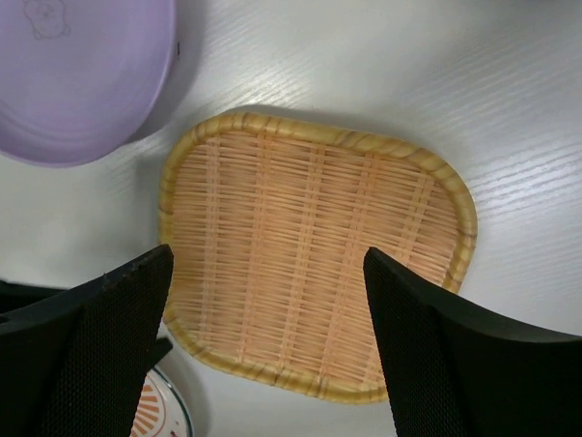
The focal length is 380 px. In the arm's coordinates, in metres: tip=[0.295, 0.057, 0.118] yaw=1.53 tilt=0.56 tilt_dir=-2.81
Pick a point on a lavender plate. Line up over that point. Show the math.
Lavender plate: at (60, 63)
Going straight down, the gripper lands at: (306, 184)
Error right in the image ≈ -0.168 m
Error up in the image ≈ 0.071 m
Image right, in the arm's axes = (cos(yaw), sin(yaw)) = (cos(1.53), sin(1.53)) = (0.041, 0.999)
Image up, in the arm's axes = (-sin(yaw), cos(yaw)) = (-0.999, 0.041)
Move = error right × image right + error up × image up = -0.168 × (0.041, 0.999) + 0.071 × (-0.999, 0.041) = (-0.078, -0.165) m
New position = tip + move = (0.295, 0.057) + (-0.078, -0.165) = (0.217, -0.108) m
Distance to move = √((-0.078)² + (-0.165)²) = 0.183 m
Already lined up (within 0.02 m)? 0.183 ≥ 0.02, so no
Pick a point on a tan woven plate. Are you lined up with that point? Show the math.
Tan woven plate: at (317, 258)
Going straight down, the gripper lands at: (306, 184)
Error right in the image ≈ 0.007 m
Error up in the image ≈ -0.054 m
Image right, in the arm's axes = (cos(yaw), sin(yaw)) = (cos(1.53), sin(1.53)) = (0.041, 0.999)
Image up, in the arm's axes = (-sin(yaw), cos(yaw)) = (-0.999, 0.041)
Move = error right × image right + error up × image up = 0.007 × (0.041, 0.999) + (-0.054) × (-0.999, 0.041) = (0.054, 0.005) m
New position = tip + move = (0.295, 0.057) + (0.054, 0.005) = (0.349, 0.062) m
Distance to move = √(0.054² + 0.005²) = 0.054 m
Lined up (within 0.02 m)? 0.054 ≥ 0.02, so no
